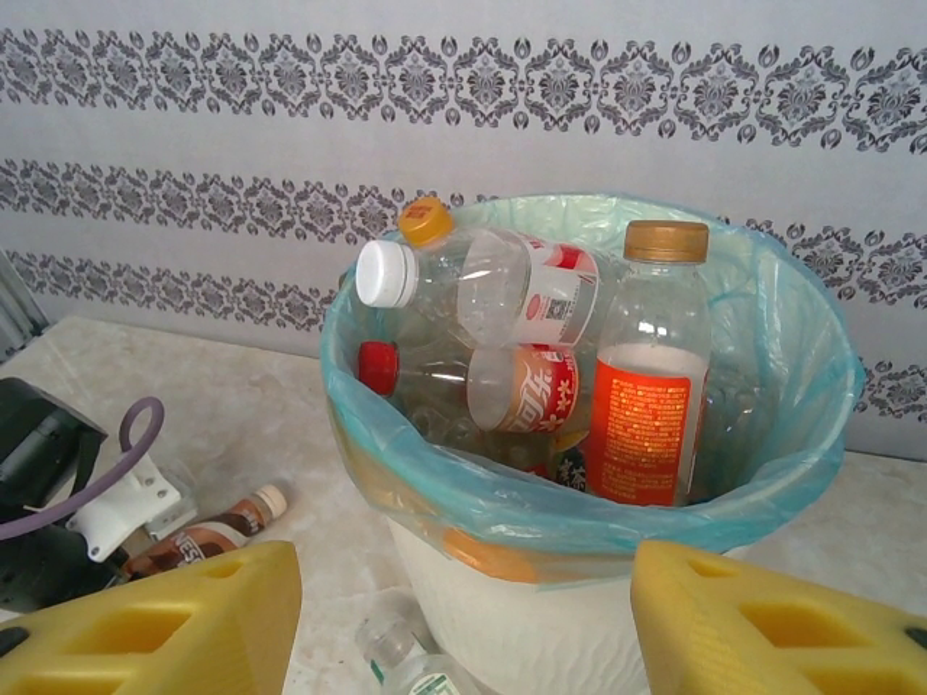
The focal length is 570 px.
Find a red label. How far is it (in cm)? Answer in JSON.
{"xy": [639, 409], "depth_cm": 29.0}
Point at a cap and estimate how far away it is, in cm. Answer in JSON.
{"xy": [652, 239], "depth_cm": 27.5}
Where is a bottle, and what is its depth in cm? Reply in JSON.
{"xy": [655, 346], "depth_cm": 28.8}
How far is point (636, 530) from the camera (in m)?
0.202
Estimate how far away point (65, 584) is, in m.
0.369
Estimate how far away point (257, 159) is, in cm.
57.2
